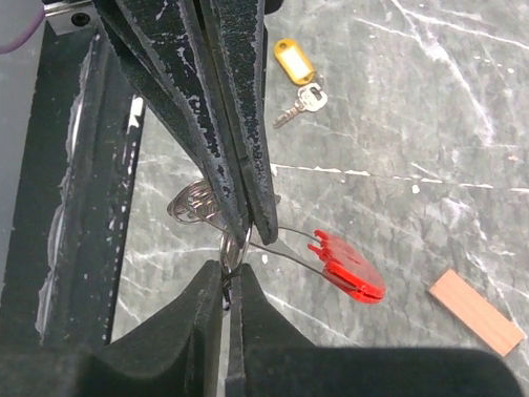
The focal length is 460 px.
Operator: In photo terms, if a rope tied to the tan wooden block at (477,311) is pulled rightwards, does the tan wooden block at (477,311) move away from the centre or toward the centre?
Robot: Away from the centre.
Operator: If a push sent the yellow-tagged key at (297,67) sliding toward the tan wooden block at (477,311), which direction would it head from the camera's viewpoint, right or left?
Robot: Right.
Operator: If a horizontal line swept up the image from its bottom edge, which would it touch first, the yellow-tagged key at (297,67) or the tan wooden block at (477,311)?
Robot: The tan wooden block.
